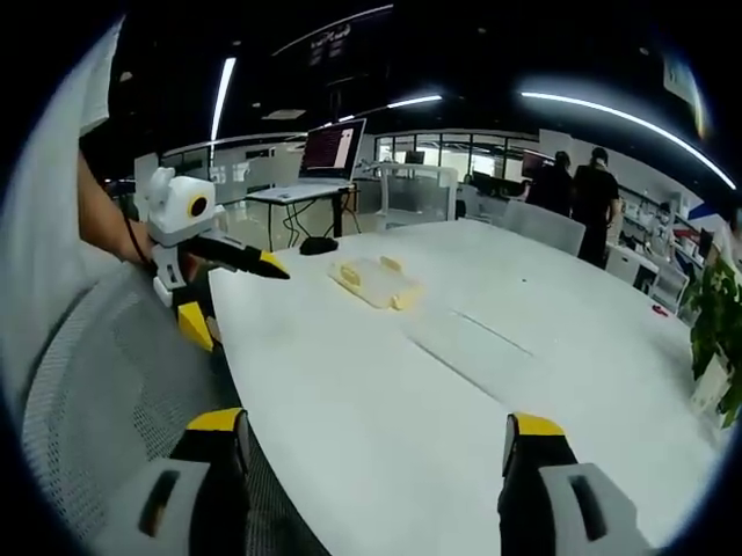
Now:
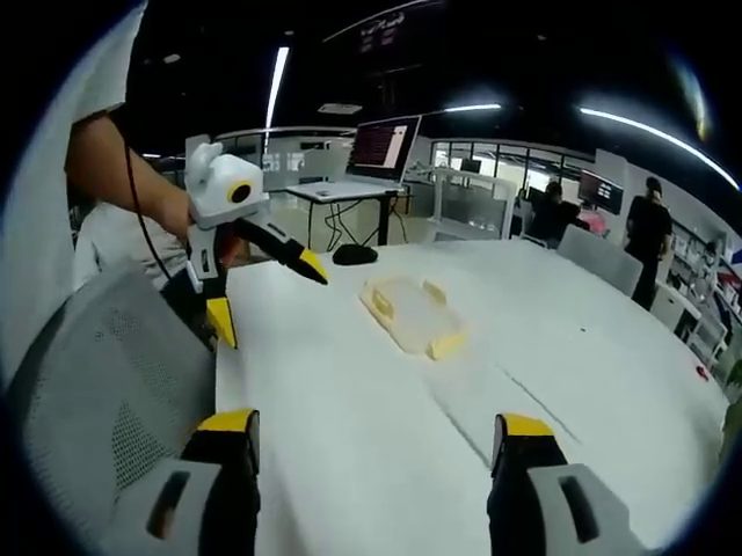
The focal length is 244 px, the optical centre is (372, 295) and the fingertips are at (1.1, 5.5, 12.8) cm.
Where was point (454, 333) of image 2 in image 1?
[411, 290]
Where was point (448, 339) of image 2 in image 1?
[407, 294]
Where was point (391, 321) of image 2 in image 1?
[359, 287]
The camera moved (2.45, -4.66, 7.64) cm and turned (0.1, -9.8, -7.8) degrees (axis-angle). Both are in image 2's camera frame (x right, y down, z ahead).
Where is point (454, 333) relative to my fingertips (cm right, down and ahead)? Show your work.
Match in image 1: (411, 290)
Lens distortion: too large to triangulate
Depth by eye: about 32.6 cm
Right of the camera: about 11.5 cm
Down from the camera: about 5.4 cm
From the fingertips = (right, down, depth) - fingertips = (11.5, 5.4, 32.6) - (1.1, 5.5, 12.8) = (10.4, -0.1, 19.8) cm
If I closed now, would that point be between the fingertips? no
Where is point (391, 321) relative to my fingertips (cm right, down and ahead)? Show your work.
Match in image 1: (359, 287)
Lens distortion: small
With the camera's turn undone = (359, 287) rotated by (-0.1, 9.8, 7.8) degrees = (402, 289)
Disparity in y = 289 - 321 = -32 px
Pixels from centre = 289 - 295 = -6 px
Depth = (focal length * move down - pixels from centre * move ahead) / disparity = (244 * (-4.66) - (-6) * 7.64) / (-32) = (-1137.04 - (-45.84)) / (-32) = -1091.2 / (-32) = 34.1 cm
Right of the camera = (x - centre x) * depth / focal length = (391 - 372) * 34.1 / 244 = 2.7 cm
Down from the camera = (y - centre y) * depth / focal length = (321 - 295) * 34.1 / 244 = 3.6 cm
From the fingertips = (right, down, depth) - fingertips = (2.7, 3.6, 34.1) - (1.1, 5.5, 12.8) = (1.6, -1.9, 21.3) cm
If I closed now, would that point be between the fingertips? no
